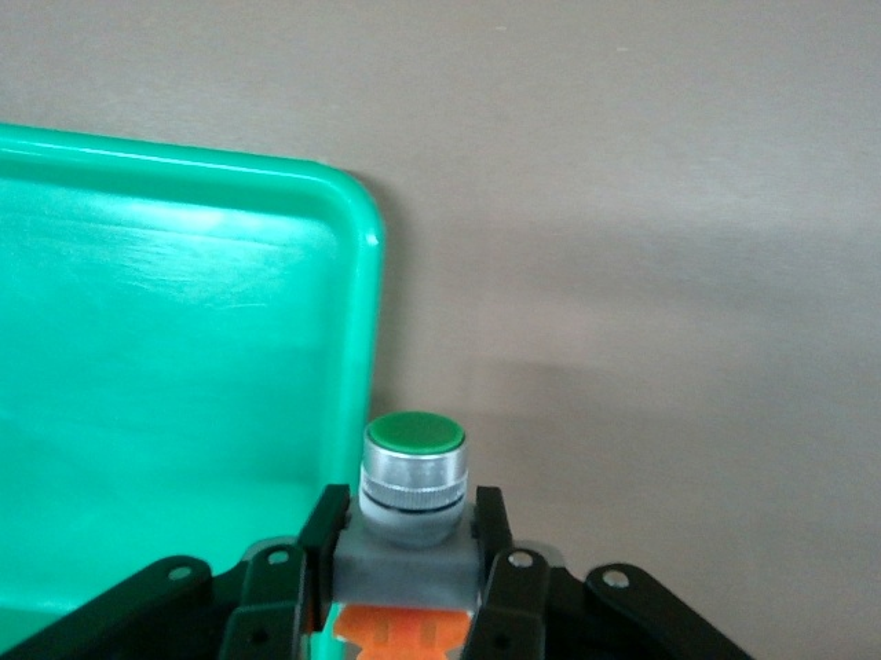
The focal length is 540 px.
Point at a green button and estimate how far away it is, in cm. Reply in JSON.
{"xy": [420, 433], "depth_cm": 13.8}
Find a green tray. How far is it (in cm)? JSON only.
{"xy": [190, 289], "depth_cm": 23.0}
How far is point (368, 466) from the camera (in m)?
0.135
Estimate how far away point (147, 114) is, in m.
0.217
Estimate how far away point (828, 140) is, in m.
0.216
